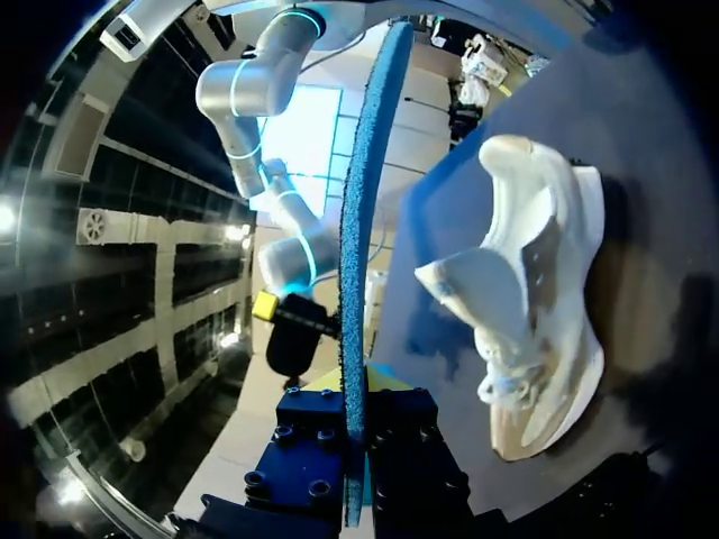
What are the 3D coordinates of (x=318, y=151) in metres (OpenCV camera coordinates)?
(-0.282, -0.897, 1.535)

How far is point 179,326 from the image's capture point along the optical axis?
3.703m

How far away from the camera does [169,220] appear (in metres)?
3.074

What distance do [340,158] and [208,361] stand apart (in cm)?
544.9

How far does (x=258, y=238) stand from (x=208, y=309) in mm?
3578

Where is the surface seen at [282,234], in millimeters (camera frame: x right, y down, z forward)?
(-759, -417, 2301)

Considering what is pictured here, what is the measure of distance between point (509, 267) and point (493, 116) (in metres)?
0.387

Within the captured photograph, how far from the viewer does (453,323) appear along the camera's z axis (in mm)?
404

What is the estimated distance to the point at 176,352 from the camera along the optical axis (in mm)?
3626

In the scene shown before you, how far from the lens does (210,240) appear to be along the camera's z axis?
4.398 m

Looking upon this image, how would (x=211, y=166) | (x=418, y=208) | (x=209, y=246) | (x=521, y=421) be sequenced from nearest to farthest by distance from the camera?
(x=521, y=421) < (x=418, y=208) < (x=211, y=166) < (x=209, y=246)

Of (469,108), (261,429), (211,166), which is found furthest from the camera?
(211,166)

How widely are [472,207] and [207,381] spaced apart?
6410 mm

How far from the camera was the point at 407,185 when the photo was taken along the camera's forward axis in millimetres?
2183

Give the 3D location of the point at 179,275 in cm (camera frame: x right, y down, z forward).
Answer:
(-339.6, 0.8, 360.2)

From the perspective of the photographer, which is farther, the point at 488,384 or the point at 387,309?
the point at 387,309

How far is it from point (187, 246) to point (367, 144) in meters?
4.919

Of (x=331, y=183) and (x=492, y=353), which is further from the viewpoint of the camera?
(x=331, y=183)

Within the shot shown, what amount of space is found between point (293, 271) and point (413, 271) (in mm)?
380

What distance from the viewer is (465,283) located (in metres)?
0.124

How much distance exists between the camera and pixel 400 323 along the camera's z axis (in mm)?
727

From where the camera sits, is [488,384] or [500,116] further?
[500,116]

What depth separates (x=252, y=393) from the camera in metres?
2.367
